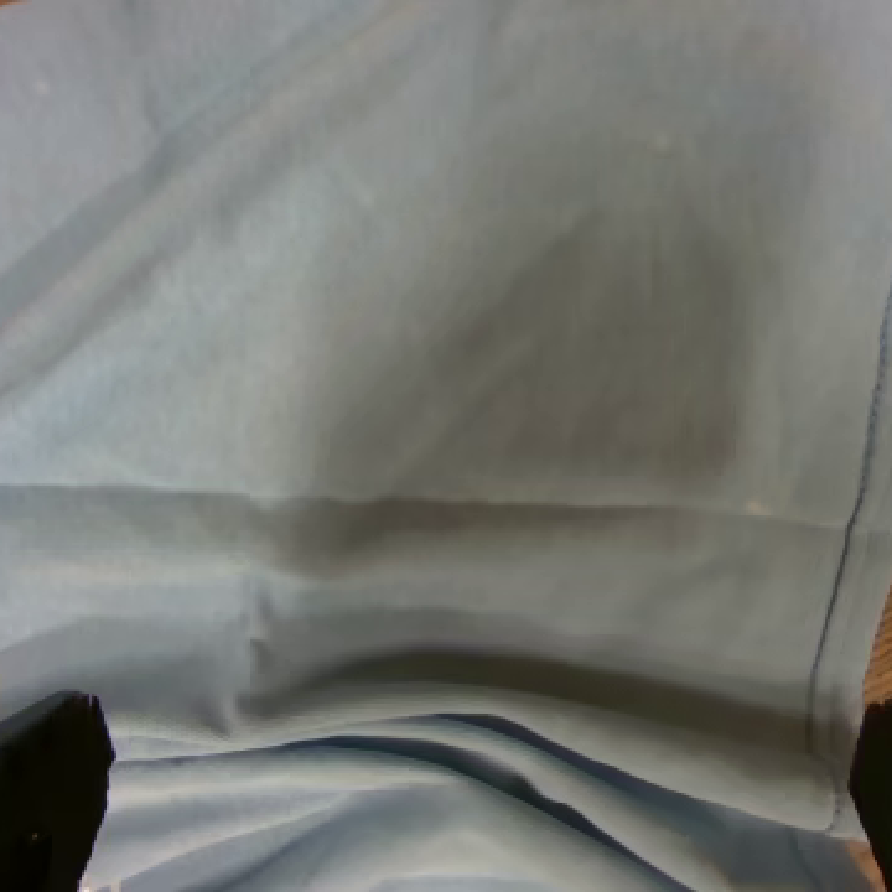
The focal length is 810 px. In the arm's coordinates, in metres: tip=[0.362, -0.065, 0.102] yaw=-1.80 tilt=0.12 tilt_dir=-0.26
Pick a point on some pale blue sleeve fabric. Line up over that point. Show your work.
Pale blue sleeve fabric: at (320, 350)
Spot straight below the gripper: (481, 445)
Offset right in the image ≈ -0.038 m
Offset up in the image ≈ 0.023 m
Image right, in the arm's axes = (cos(yaw), sin(yaw)) = (cos(-1.80), sin(-1.80)) = (-0.227, -0.974)
Image up, in the arm's axes = (-sin(yaw), cos(yaw)) = (0.974, -0.227)
Move = offset right × image right + offset up × image up = -0.038 × (-0.227, -0.974) + 0.023 × (0.974, -0.227) = (0.031, 0.032) m
New position = tip + move = (0.362, -0.065) + (0.031, 0.032) = (0.393, -0.033) m
Length of the move = √(0.031² + 0.032²) = 0.045 m
Lined up before moving (within 0.02 m)? 0.045 ≥ 0.02, so no
